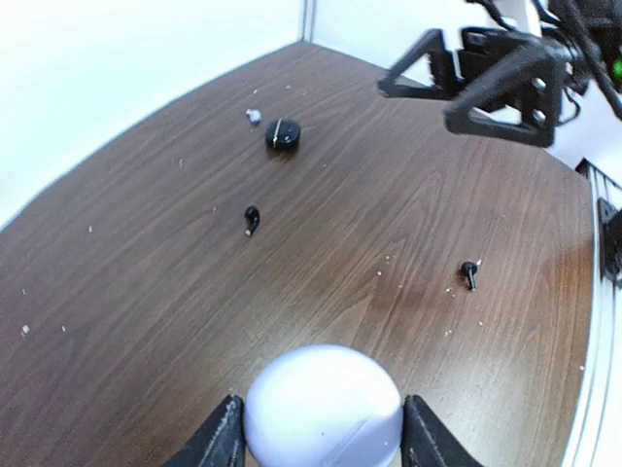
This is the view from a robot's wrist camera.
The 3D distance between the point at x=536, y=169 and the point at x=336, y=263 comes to 42.0 cm.
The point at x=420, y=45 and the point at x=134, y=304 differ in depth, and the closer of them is the point at x=420, y=45.
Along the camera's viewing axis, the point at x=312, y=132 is 44.8 cm out.
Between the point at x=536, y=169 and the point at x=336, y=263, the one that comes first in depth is the point at x=336, y=263.
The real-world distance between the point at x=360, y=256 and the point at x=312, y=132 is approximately 21.1 cm.
